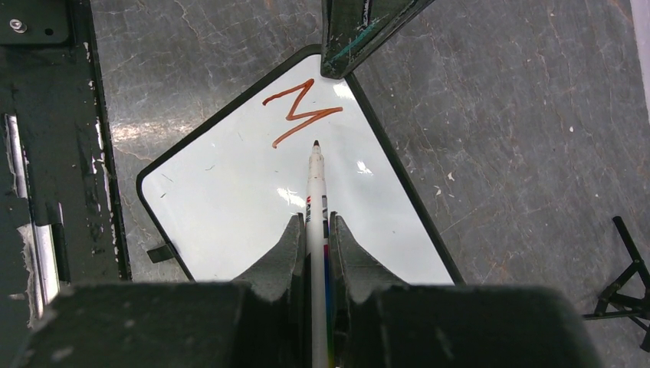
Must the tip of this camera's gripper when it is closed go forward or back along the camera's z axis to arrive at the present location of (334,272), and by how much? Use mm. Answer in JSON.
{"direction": "back", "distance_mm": 65}

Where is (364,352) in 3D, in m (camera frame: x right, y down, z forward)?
(0.004, 0.016, 0.031)

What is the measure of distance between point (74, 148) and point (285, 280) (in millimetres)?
313

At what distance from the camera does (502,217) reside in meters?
0.410

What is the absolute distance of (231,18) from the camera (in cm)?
33.7

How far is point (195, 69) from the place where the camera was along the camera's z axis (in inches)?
12.82

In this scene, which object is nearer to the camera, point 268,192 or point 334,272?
point 334,272

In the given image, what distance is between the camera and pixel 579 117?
17.71 inches

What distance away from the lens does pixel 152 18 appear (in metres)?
0.318

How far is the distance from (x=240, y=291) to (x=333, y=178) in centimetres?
18.4

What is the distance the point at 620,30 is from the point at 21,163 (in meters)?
0.745

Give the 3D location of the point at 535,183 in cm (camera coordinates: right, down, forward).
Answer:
(27.3, -0.2, 42.5)

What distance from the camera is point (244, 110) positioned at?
0.228 metres

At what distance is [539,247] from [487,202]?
0.097 m

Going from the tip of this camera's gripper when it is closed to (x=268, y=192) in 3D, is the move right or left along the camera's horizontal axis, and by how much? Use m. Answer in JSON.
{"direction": "left", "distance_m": 0.038}

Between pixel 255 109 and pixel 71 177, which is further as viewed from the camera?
pixel 71 177

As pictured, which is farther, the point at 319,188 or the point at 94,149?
the point at 94,149

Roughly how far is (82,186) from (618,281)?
2.069 feet

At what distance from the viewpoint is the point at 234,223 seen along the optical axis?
25.6 cm

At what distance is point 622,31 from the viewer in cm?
47.9

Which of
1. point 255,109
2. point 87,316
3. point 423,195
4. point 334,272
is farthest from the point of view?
point 423,195

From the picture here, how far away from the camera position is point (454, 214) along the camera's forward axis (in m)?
0.392

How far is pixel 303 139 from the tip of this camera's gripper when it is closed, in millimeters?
83

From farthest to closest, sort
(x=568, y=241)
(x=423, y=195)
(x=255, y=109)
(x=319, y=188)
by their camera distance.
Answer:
1. (x=568, y=241)
2. (x=423, y=195)
3. (x=255, y=109)
4. (x=319, y=188)

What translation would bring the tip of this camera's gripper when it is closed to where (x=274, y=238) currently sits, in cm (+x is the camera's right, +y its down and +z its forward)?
(-3.5, 2.3, 9.7)

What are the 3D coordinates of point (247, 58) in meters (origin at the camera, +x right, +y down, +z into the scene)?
(-0.077, -0.129, 0.339)

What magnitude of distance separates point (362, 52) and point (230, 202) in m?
0.145
